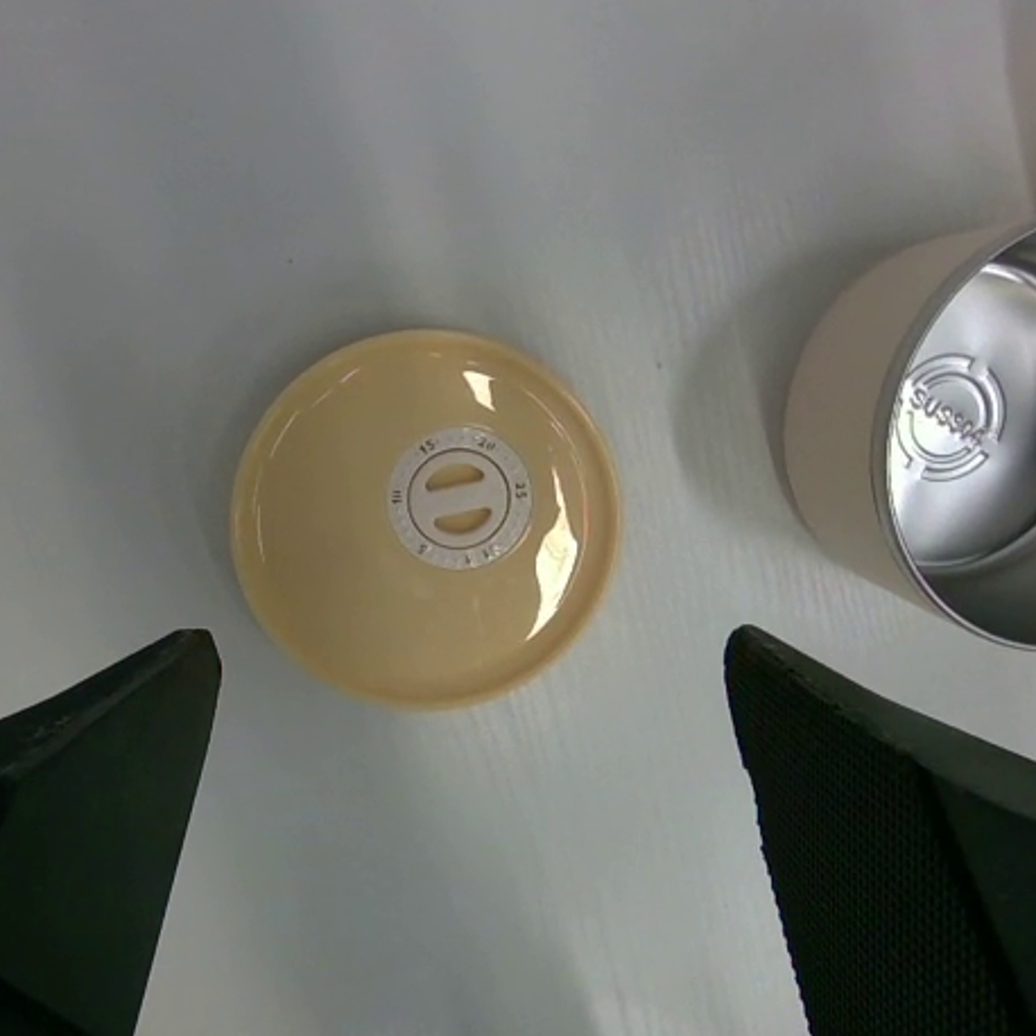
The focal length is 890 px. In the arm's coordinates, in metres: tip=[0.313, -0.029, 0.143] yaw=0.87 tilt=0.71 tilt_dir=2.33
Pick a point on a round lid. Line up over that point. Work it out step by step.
Round lid: at (426, 521)
Spot straight below the gripper: (429, 540)
Error right in the picture ≈ -0.001 m
Error up in the picture ≈ 0.006 m
Picture right, in the arm's axes = (cos(yaw), sin(yaw)) = (cos(0.87), sin(0.87)) = (0.645, 0.764)
Picture up, in the arm's axes = (-sin(yaw), cos(yaw)) = (-0.764, 0.645)
Move = error right * picture right + error up * picture up = -0.001 * (0.645, 0.764) + 0.006 * (-0.764, 0.645) = (-0.005, 0.003) m
Goal = tip + move = (0.313, -0.029) + (-0.005, 0.003) = (0.308, -0.026) m
Length of the move = sqrt((-0.005)^2 + 0.003^2) = 0.006 m
Already lined up (within 0.02 m)? 0.006 < 0.02, so yes
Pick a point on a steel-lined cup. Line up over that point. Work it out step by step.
Steel-lined cup: at (1012, 426)
Spot straight below the gripper: (429, 540)
Error right in the picture ≈ 0.189 m
Error up in the picture ≈ 0.031 m
Picture right, in the arm's axes = (cos(yaw), sin(yaw)) = (cos(0.87), sin(0.87)) = (0.645, 0.764)
Picture up, in the arm's axes = (-sin(yaw), cos(yaw)) = (-0.764, 0.645)
Move = error right * picture right + error up * picture up = 0.189 * (0.645, 0.764) + 0.031 * (-0.764, 0.645) = (0.098, 0.164) m
Goal = tip + move = (0.313, -0.029) + (0.098, 0.164) = (0.411, 0.135) m
Length of the move = sqrt(0.098^2 + 0.164^2) = 0.191 m
Already lined up (within 0.02 m)? 0.191 >= 0.02, so no
